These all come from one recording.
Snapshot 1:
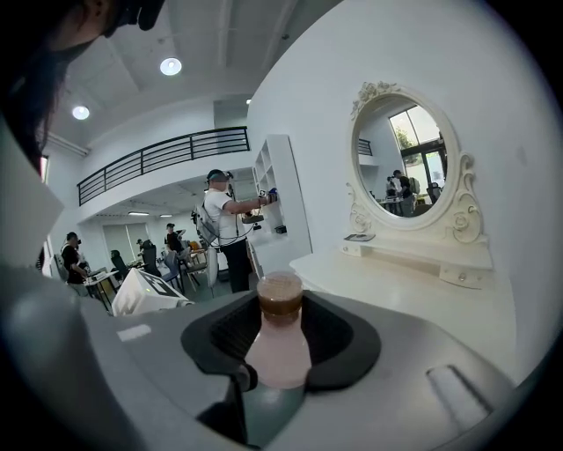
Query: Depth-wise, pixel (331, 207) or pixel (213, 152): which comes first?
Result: pixel (331, 207)
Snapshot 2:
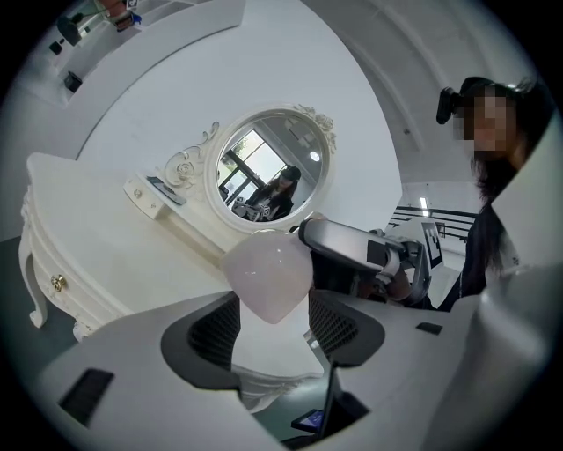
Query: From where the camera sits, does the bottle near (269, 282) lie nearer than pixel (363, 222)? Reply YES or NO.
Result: YES
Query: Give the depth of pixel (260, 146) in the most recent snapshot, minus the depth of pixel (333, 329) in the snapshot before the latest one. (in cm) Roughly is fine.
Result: 48
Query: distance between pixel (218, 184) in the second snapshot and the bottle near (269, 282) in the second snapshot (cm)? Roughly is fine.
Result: 52
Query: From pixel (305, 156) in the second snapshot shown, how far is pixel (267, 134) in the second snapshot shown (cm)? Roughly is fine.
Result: 22
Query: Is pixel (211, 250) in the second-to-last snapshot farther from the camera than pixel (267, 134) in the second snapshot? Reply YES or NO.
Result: YES
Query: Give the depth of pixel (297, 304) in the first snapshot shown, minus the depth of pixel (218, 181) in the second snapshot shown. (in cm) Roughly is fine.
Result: -41
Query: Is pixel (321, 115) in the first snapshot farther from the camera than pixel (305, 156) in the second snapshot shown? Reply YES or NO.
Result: YES
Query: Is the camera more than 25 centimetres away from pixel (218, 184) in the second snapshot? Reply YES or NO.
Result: YES
